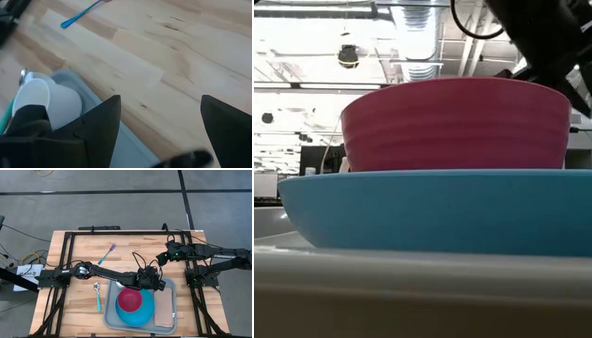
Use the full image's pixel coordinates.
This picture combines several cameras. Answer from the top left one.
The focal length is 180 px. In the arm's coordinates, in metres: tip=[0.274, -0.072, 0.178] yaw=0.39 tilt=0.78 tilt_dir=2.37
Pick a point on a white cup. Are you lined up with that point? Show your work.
White cup: at (37, 98)
Spot straight below the gripper: (197, 121)
Offset right in the image ~ -0.253 m
Offset up in the image ~ 0.039 m
Image right, in the arm's axes = (cos(yaw), sin(yaw)) = (cos(0.39), sin(0.39)) = (0.925, 0.380)
Image up, in the arm's axes = (-sin(yaw), cos(yaw)) = (-0.380, 0.925)
Move = offset right * image right + offset up * image up = -0.253 * (0.925, 0.380) + 0.039 * (-0.380, 0.925) = (-0.249, -0.060) m
New position = tip + move = (0.274, -0.072) + (-0.249, -0.060) = (0.025, -0.132) m
Length of the move = sqrt((-0.249)**2 + (-0.060)**2) = 0.256 m
Lined up (within 0.02 m)? 0.256 >= 0.02, so no
